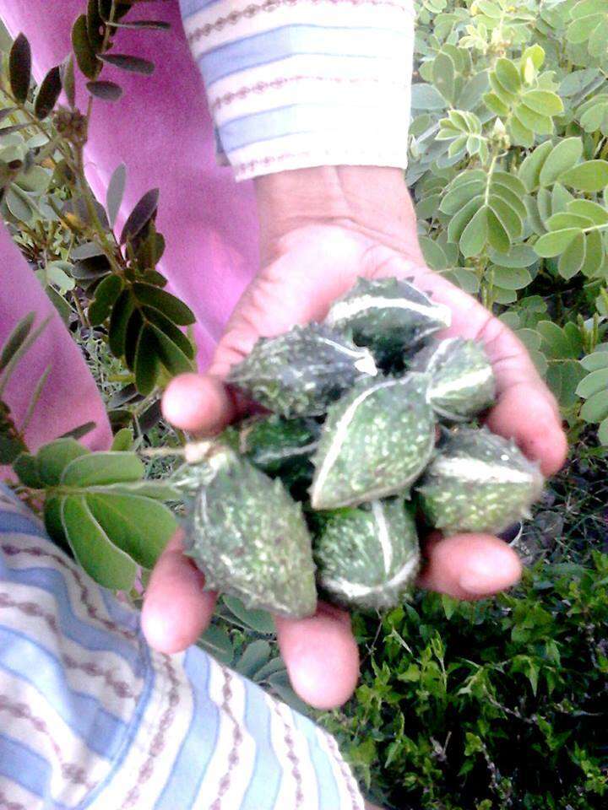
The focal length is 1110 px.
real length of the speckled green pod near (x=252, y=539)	4.9 cm.
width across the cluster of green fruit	10.2 cm.
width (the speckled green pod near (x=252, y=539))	3.1 cm.
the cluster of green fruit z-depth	30.5 cm.
